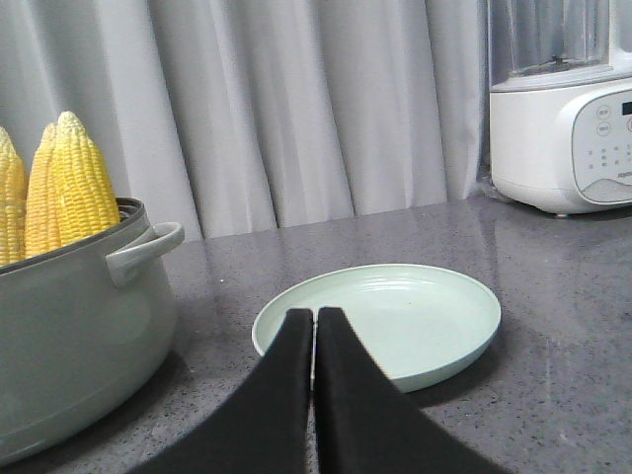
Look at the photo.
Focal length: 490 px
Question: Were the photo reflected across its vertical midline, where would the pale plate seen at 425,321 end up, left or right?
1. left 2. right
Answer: 1.

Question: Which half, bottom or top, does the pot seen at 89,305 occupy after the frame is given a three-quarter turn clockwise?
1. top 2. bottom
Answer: 2.

